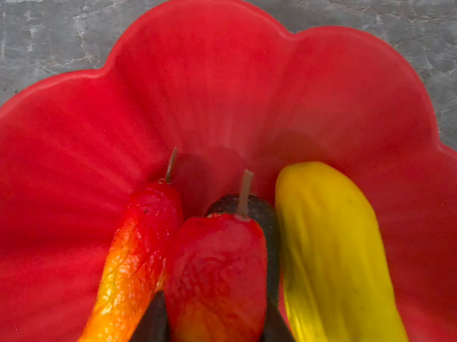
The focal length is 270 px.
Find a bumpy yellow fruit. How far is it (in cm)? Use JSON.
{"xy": [348, 330], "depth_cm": 11.3}
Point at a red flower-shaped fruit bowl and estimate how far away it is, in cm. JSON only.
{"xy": [222, 86], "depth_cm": 14.6}
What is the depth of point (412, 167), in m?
0.143
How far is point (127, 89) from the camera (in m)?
0.128
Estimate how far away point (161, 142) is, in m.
0.153
